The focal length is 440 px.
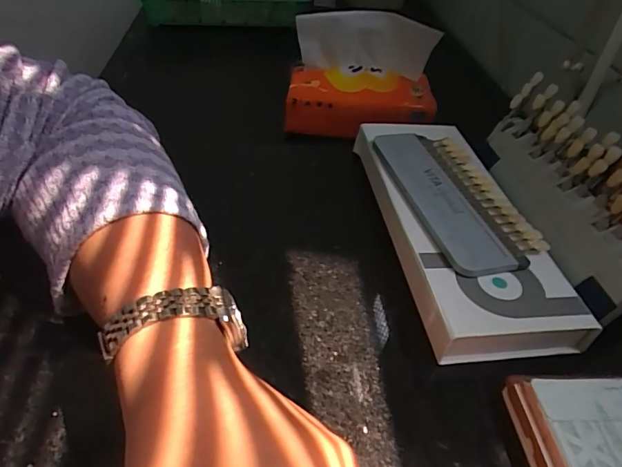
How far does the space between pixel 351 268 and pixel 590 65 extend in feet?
0.807

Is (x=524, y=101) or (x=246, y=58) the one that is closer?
(x=524, y=101)

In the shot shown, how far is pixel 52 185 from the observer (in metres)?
0.227

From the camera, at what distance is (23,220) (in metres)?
0.237

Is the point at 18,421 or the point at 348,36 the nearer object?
the point at 18,421

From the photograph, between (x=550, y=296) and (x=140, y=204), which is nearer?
(x=140, y=204)

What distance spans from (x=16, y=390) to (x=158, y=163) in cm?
13.5

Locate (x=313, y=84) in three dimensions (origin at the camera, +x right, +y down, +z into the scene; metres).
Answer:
(0.003, -0.173, 0.509)

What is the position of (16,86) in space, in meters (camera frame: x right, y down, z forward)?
(-0.154, -0.077, 0.229)

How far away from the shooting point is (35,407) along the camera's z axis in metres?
0.208

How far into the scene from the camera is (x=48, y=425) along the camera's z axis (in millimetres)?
201

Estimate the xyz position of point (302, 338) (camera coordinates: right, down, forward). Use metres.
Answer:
(-0.005, 0.060, 0.249)

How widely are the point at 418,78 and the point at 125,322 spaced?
473 mm

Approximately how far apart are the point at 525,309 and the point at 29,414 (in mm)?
257

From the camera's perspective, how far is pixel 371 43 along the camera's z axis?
0.515 metres

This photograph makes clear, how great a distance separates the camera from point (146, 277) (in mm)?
187

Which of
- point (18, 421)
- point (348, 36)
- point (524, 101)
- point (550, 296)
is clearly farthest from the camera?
point (348, 36)

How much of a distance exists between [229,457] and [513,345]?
17.8cm

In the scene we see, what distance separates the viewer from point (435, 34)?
1.624 feet

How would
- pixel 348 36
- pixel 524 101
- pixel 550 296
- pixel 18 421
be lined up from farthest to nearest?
pixel 348 36 → pixel 524 101 → pixel 550 296 → pixel 18 421

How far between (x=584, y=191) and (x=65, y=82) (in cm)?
32.5

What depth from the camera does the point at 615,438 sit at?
7.79 inches

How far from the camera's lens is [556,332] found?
0.783 ft
